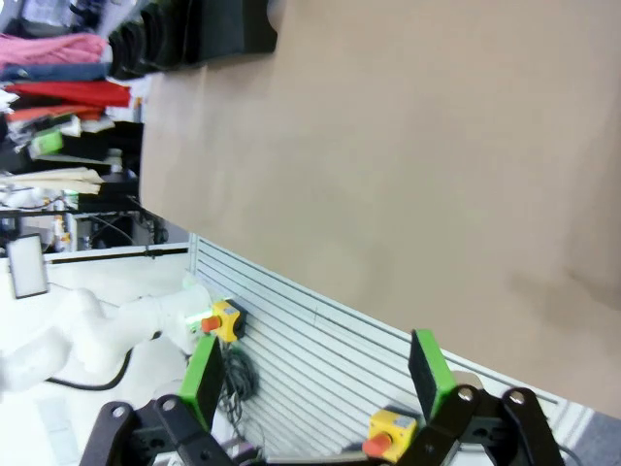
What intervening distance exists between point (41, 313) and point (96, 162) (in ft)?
3.587

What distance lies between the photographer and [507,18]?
0.284m

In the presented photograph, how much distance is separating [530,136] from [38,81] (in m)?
1.995

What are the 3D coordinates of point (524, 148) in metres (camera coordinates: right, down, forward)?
(0.210, -0.090, 0.299)

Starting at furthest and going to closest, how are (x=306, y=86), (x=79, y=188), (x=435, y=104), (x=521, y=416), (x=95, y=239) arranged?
(x=95, y=239)
(x=79, y=188)
(x=306, y=86)
(x=435, y=104)
(x=521, y=416)

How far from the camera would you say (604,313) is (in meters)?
0.251

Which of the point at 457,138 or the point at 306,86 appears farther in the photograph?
the point at 306,86

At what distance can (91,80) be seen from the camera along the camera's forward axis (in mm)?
1479

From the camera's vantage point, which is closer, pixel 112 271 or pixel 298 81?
pixel 298 81

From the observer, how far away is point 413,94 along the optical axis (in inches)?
14.74

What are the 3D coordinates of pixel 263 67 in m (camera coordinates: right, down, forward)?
(-0.083, -0.287, 0.541)

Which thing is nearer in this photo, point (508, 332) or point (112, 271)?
point (508, 332)

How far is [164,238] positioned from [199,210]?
2709 millimetres

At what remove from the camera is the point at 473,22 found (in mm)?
311

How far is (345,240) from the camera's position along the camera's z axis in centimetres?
45.9

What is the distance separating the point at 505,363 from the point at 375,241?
8.37 inches

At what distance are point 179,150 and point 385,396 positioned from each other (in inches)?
26.66

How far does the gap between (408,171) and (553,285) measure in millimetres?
204

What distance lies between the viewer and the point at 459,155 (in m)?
0.347

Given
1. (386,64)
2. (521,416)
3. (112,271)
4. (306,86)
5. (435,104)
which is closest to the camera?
(521,416)

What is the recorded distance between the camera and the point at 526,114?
292 millimetres

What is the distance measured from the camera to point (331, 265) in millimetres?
479

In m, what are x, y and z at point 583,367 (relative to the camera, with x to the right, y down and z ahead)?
(0.275, 0.131, 0.264)
